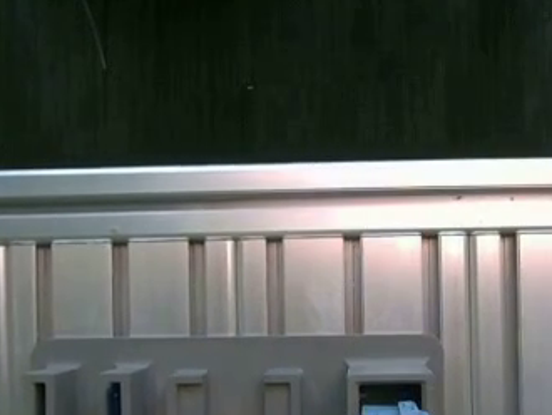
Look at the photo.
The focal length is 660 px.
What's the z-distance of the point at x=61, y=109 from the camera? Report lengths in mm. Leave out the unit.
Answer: 1253
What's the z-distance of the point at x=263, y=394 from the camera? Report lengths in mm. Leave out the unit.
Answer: 322
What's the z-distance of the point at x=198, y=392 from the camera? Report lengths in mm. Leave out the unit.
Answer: 321
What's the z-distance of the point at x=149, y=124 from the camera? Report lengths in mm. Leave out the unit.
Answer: 1226
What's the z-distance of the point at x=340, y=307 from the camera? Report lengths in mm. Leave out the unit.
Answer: 332
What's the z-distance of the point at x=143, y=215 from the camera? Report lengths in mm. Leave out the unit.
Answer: 351
